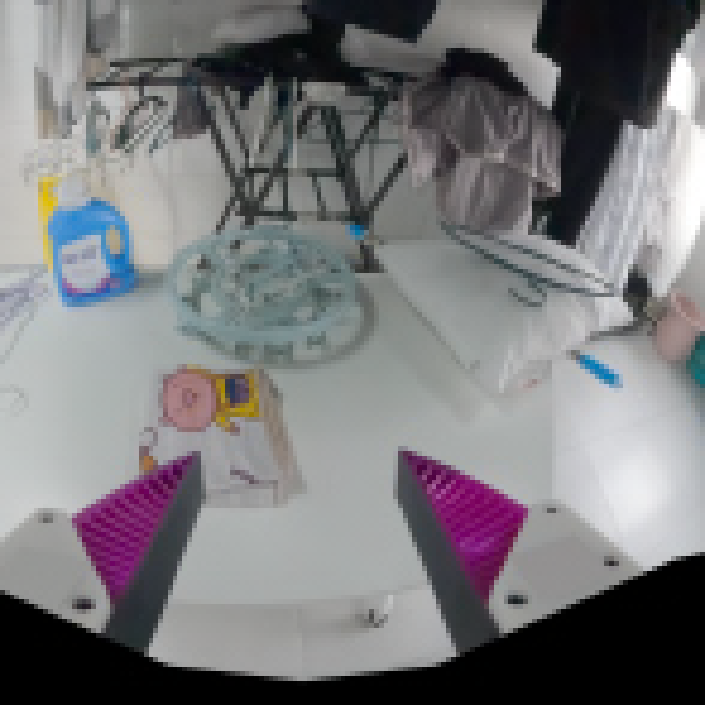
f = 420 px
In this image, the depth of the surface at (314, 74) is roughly 39.4 inches.
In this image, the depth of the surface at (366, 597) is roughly 16.1 inches.
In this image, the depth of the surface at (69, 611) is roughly 2.2 inches.
